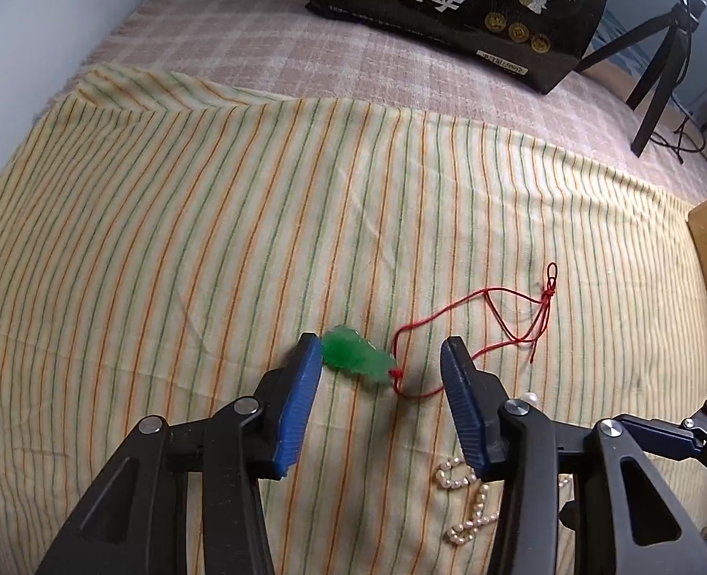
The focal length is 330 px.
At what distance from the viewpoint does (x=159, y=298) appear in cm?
12.4

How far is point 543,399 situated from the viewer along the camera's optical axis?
13.5 centimetres

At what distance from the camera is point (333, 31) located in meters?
0.197

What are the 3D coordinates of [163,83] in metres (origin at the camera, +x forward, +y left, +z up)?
(0.153, 0.123, 0.123)

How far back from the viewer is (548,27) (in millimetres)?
159

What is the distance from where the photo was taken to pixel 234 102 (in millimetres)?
158

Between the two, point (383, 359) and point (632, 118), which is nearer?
point (383, 359)

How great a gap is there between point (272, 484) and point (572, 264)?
18.7cm

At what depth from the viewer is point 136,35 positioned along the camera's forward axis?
0.178 meters

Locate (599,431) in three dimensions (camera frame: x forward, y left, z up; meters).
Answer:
(0.060, -0.060, -0.038)

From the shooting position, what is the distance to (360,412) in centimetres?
12.5

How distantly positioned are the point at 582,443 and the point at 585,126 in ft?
0.901

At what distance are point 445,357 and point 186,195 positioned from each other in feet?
0.434

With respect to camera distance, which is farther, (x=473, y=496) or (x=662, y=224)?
(x=662, y=224)

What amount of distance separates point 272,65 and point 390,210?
13.1 cm

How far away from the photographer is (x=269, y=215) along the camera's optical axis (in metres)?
0.142

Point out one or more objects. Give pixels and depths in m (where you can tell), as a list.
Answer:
- necklace (481, 499)
- tripod (662, 66)
- striped cloth (163, 243): 0.130 m
- red cord (485, 291)
- checked cloth (243, 28): 0.189 m
- green jade pendant (359, 362): 0.129 m

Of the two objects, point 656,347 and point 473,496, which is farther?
point 656,347
